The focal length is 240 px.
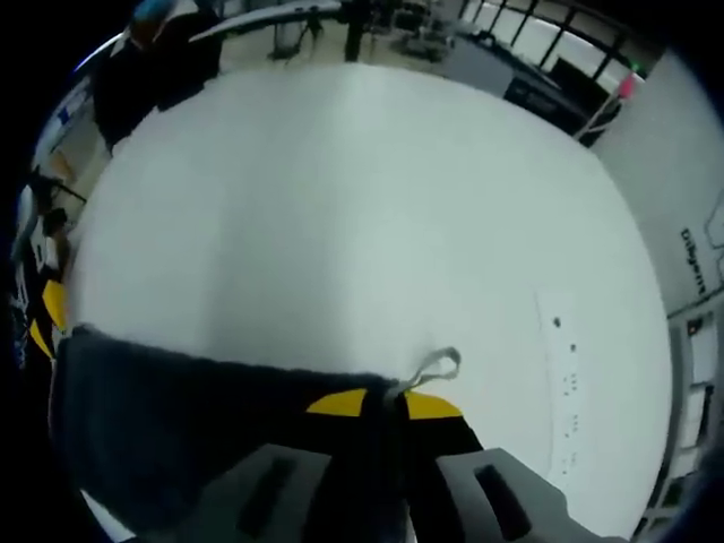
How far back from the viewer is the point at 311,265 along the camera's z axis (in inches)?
5.99

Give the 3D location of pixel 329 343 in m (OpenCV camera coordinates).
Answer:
(-0.028, 0.036, 0.136)

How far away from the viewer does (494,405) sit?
13.7 centimetres

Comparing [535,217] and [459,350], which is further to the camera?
[535,217]

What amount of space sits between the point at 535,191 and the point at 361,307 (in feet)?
0.86

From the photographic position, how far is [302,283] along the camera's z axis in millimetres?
147

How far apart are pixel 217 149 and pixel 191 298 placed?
0.16 meters

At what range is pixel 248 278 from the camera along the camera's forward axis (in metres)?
0.14

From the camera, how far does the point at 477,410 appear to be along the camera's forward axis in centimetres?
13.4

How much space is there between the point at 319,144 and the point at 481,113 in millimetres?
289

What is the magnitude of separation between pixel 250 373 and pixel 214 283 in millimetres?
67

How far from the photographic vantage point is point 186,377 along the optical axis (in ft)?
0.34

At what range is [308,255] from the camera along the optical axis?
0.15m

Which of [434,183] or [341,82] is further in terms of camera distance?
[341,82]

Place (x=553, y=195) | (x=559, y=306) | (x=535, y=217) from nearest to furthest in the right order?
(x=559, y=306), (x=535, y=217), (x=553, y=195)

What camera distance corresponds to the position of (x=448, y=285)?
0.16 m

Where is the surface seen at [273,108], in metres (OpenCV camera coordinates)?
(-0.128, -0.213, 0.216)

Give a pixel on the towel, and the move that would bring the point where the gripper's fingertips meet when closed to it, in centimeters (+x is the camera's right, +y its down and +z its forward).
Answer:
(203, 420), offset (-11.6, 2.8, -3.0)
